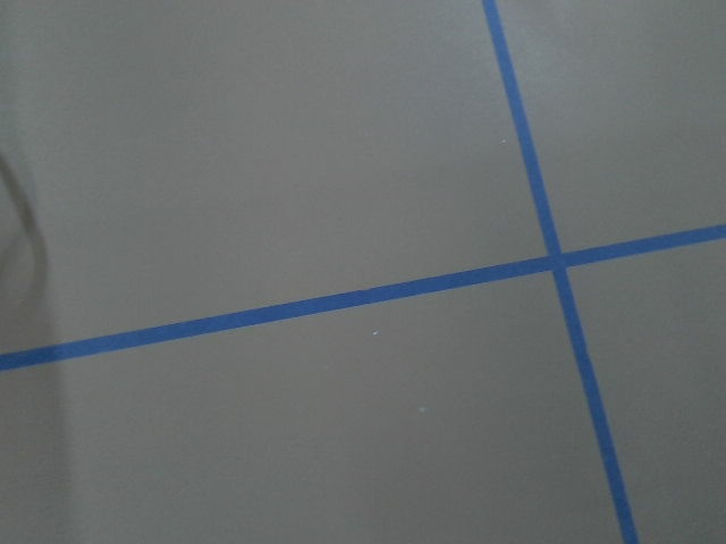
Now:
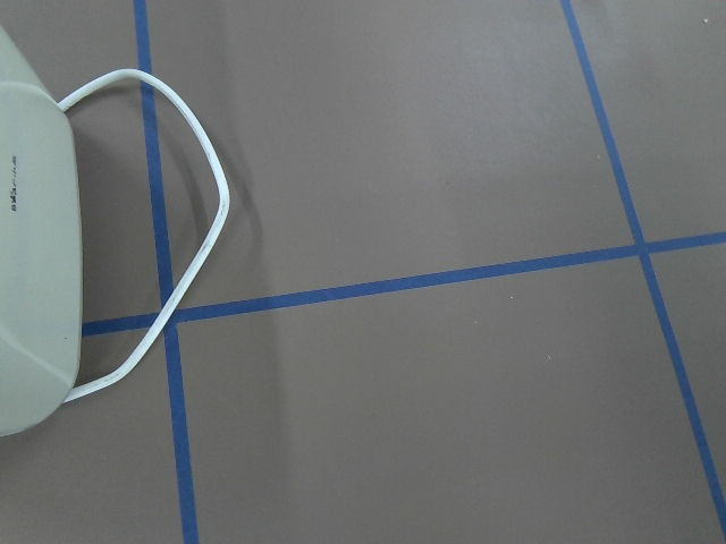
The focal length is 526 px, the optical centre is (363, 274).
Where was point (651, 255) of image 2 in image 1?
[569, 270]
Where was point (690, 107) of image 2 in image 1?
[634, 67]
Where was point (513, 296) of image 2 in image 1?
[379, 331]
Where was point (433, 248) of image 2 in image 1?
[275, 273]
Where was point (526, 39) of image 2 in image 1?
out of view
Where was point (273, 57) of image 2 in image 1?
[71, 28]
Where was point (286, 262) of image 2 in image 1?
[77, 299]
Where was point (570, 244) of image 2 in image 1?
[459, 259]
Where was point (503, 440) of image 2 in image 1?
[356, 520]
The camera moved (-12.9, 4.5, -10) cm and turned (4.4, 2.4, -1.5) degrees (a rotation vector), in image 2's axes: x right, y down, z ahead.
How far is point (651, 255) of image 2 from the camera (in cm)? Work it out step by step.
In image 1: (569, 270)
Lens distortion: small
Corrected for the turn = (569, 270) rotated by (-4.4, -2.4, 1.5) degrees = (544, 315)
Parallax in x = 544 − 651 = -107 px
Pixels from centre = 544 − 363 = 181 px
Depth = (focal length × move right − pixels from centre × move ahead) ÷ parallax = (526 × (-12.9) − 181 × (-10)) ÷ (-107) = (-6785.4 − (-1810)) ÷ (-107) = -4975.4 ÷ (-107) = 46.5 cm
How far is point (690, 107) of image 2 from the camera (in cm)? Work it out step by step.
In image 1: (634, 67)
Lens distortion: small
Corrected for the turn = (634, 67) rotated by (-4.4, -2.4, 1.5) degrees = (605, 122)
Parallax in x = 605 − 690 = -85 px
Pixels from centre = 605 − 363 = 242 px
Depth = (focal length × move right − pixels from centre × move ahead) ÷ parallax = (526 × (-12.9) − 242 × (-10)) ÷ (-85) = (-6785.4 − (-2420)) ÷ (-85) = -4365.4 ÷ (-85) = 51.4 cm
